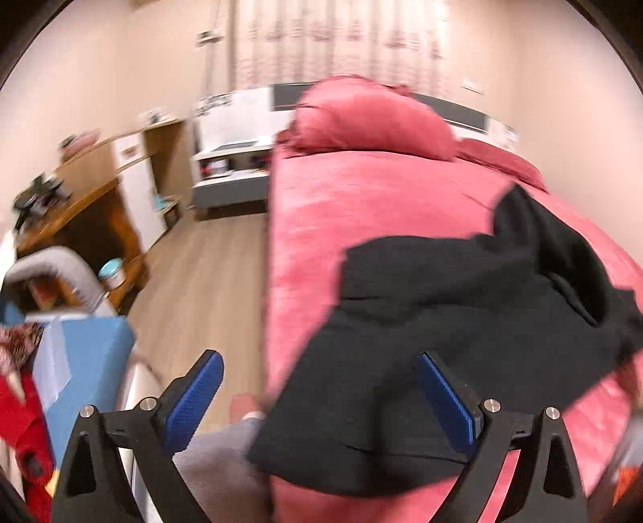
(1) Depth of the spot at (479, 106) from the viewer?
Solution: Approximately 56.1 in
(2) Does the spot at (109, 228) fall at a range of less than 70 in from the camera? Answer yes or no.
Solution: Yes
(3) At what distance from the camera does the bed @ (361, 209) appear?
Solution: Approximately 18.1 in
